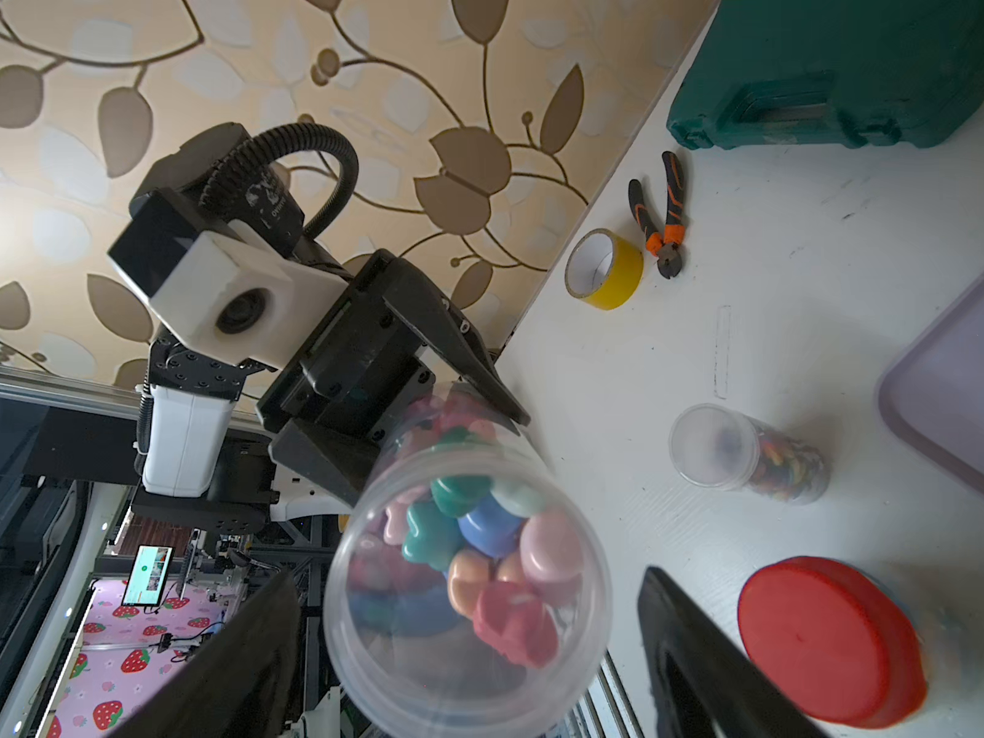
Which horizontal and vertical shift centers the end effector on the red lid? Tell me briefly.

About 0.181 meters right and 0.117 meters down.

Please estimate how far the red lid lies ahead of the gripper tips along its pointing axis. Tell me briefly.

Estimated 0.062 meters.

